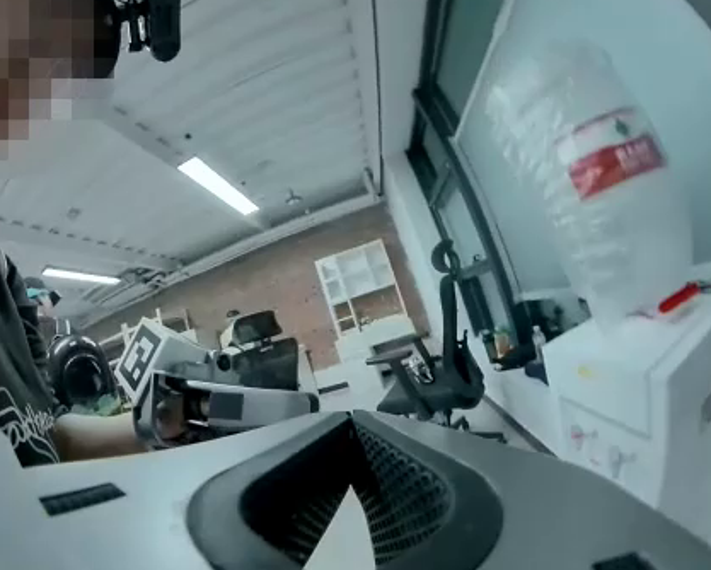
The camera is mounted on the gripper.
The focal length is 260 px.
Question: Along the viewing direction, how far away is the point at x=360, y=140? Tell me briefly.
Answer: It's 9.1 feet away.

Question: Camera distance of the point at x=541, y=465? Tell me briefly.
Answer: Approximately 0.2 feet.

Question: How much distance separates the camera from the point at x=292, y=77? Tell me briefly.
Answer: 5.4 feet from the camera.

